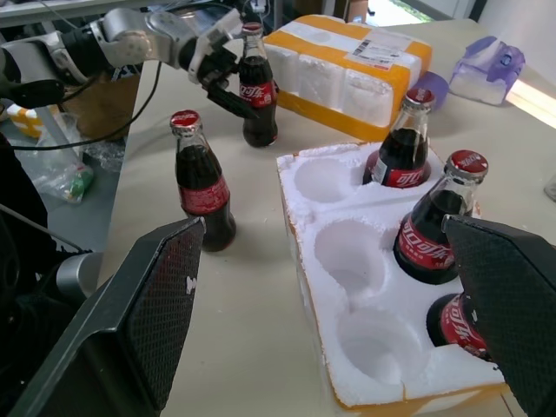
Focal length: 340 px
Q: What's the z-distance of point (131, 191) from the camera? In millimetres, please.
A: about 493 mm
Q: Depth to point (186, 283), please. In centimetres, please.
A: about 8.4 cm
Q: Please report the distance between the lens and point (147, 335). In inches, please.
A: about 2.5 in
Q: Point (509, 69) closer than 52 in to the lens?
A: yep
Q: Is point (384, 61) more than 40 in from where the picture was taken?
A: nope
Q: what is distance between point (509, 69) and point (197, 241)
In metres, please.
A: about 0.664 m
